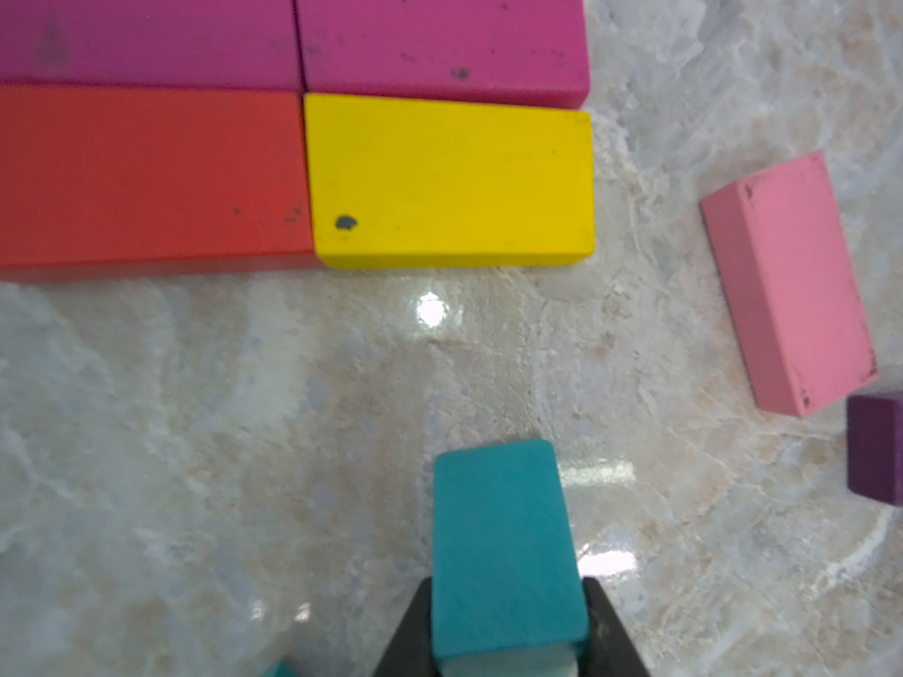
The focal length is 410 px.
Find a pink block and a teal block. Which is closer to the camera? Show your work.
Pink block: at (772, 217), depth: about 10.3 cm
Teal block: at (510, 615), depth: about 7.8 cm
Comparison: 7.8 < 10.3
Answer: teal block
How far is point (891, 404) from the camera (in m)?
0.12
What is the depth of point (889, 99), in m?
0.13
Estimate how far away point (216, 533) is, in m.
0.09
